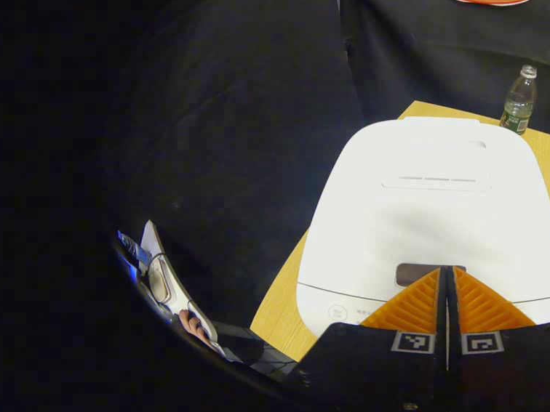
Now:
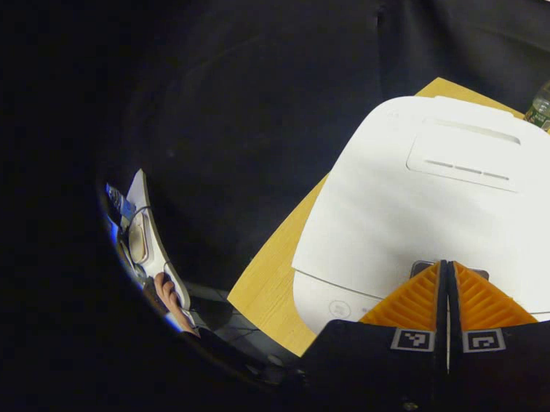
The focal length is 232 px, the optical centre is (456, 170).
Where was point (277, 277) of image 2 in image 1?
[291, 305]
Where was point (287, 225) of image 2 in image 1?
[293, 258]
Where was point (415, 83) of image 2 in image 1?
[395, 110]
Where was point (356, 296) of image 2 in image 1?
[352, 299]
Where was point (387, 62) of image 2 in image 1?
[364, 92]
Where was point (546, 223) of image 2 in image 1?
[526, 209]
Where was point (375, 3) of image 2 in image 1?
[342, 37]
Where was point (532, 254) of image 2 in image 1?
[517, 240]
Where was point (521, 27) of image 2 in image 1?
[480, 37]
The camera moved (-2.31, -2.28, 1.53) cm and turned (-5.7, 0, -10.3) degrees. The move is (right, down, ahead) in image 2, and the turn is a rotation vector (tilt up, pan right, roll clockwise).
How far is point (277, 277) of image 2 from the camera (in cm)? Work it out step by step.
Match in image 1: (291, 305)
Lens distortion: too large to triangulate
Depth by eye ≈ 25.6 cm
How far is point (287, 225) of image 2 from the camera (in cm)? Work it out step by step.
Match in image 1: (293, 258)
Lens distortion: too large to triangulate
Depth by eye ≈ 31.9 cm
